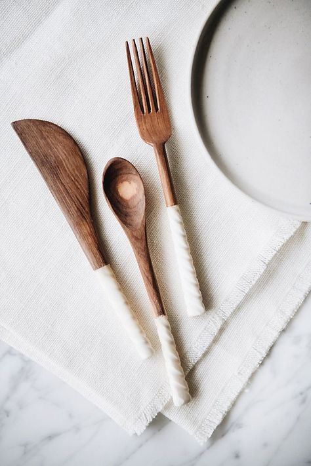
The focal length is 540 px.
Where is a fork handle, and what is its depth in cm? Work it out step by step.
Position in the image: (180, 238)
Opposite edges: (159, 143), (197, 314)
Span in the image = √((197 - 159)² + (314 - 143)²) = 175 px
True span ≈ 10.3 cm
Distance from the camera = focal length · true span / span in the image = 540 · 10.3 / 175 = 31.8 cm
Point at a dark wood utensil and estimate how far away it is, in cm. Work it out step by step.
Position in the image: (157, 137)
Opposite edges: (134, 41), (197, 314)
Span in the image = √((197 - 134)² + (314 - 41)²) = 280 px
True span ≈ 16.5 cm
Distance from the camera = focal length · true span / span in the image = 540 · 16.5 / 280 = 31.8 cm
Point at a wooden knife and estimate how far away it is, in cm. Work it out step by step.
Position in the image: (77, 208)
Opposite edges: (31, 119), (145, 357)
Span in the image = √((145 - 31)² + (357 - 119)²) = 264 px
True span ≈ 15.5 cm
Distance from the camera = focal length · true span / span in the image = 540 · 15.5 / 264 = 31.7 cm
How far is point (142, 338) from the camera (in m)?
0.321
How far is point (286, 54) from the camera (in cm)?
31.3
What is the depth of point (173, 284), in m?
0.331
